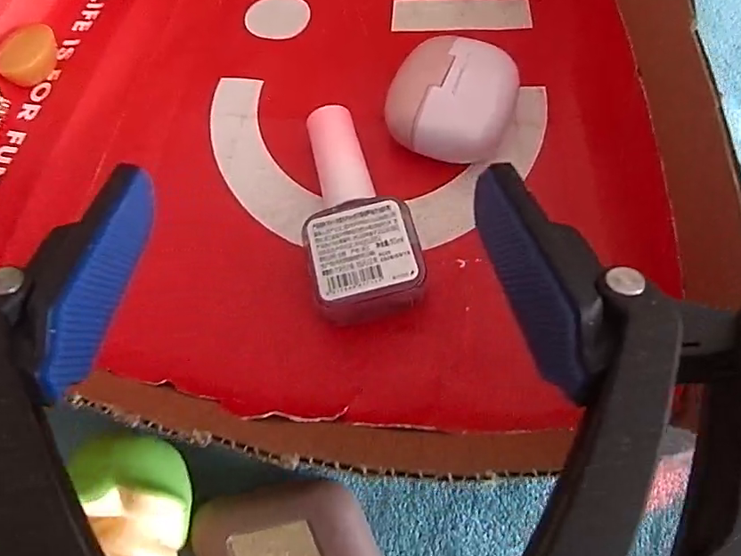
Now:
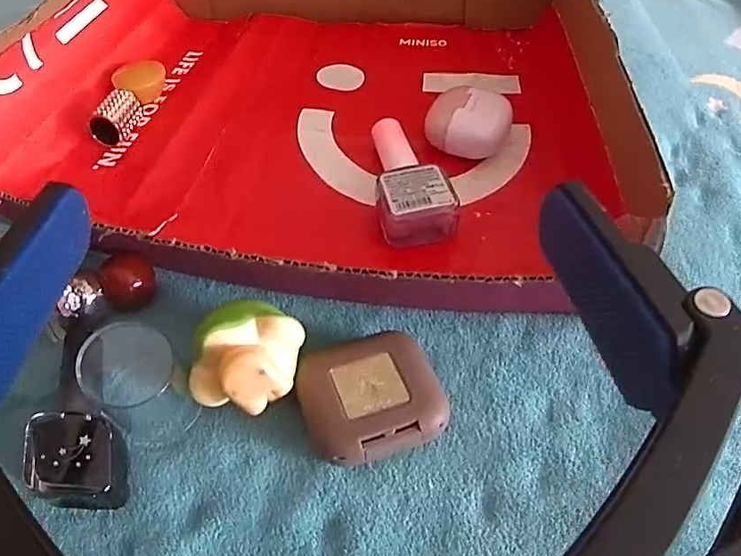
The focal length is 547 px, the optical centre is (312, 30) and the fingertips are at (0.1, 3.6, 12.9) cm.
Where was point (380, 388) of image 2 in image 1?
out of view
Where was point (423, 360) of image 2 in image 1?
[357, 522]
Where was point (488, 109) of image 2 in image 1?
[480, 80]
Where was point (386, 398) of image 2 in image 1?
out of view
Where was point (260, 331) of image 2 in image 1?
[125, 504]
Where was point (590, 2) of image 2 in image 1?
out of view
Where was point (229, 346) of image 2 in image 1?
[92, 515]
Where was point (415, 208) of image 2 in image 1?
[356, 289]
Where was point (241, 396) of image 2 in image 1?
out of view
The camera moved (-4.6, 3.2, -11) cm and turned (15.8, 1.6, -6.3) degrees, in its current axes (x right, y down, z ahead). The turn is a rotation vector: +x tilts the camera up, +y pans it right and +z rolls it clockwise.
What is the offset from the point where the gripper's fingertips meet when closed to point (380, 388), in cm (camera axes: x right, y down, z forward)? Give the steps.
Same point in image 1: out of view, so can't triangulate
Estimated depth ~ 15.7 cm
Right of the camera ~ 2.3 cm
Down from the camera ~ 12.3 cm
From the fingertips = (right, down, depth) - fingertips = (2.3, 12.3, 15.7) - (0.1, 3.6, 12.9) = (2.2, 8.7, 2.8) cm
Between the fingers? no
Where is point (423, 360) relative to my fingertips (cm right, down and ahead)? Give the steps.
Same point in image 1: (357, 522)
Lens distortion: too large to triangulate
Estimated depth ~ 16.7 cm
Right of the camera ~ 4.0 cm
Down from the camera ~ 11.8 cm
From the fingertips = (right, down, depth) - fingertips = (4.0, 11.8, 16.7) - (0.1, 3.6, 12.9) = (3.9, 8.2, 3.8) cm
Between the fingers? no
